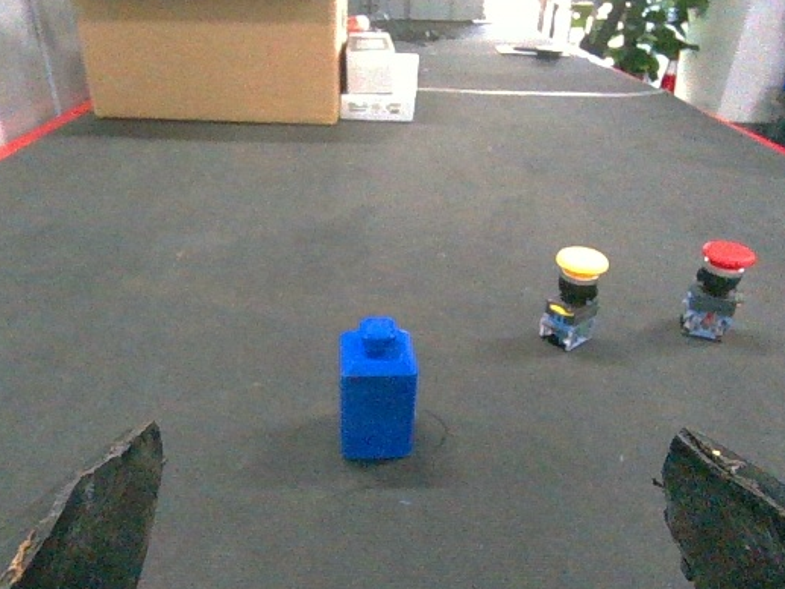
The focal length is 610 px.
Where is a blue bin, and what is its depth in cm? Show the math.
Pixel: (378, 363)
Edge pixels: (340, 388), (415, 388)
Size in pixels = 415 − 340 = 75 px
Real size ≈ 4.5 cm
Distance = focal length × real size ÷ size in pixels = 610 × 4.5 ÷ 75 = 36.6 cm
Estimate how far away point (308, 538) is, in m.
0.350
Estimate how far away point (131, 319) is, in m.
0.550
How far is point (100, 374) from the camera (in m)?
0.479
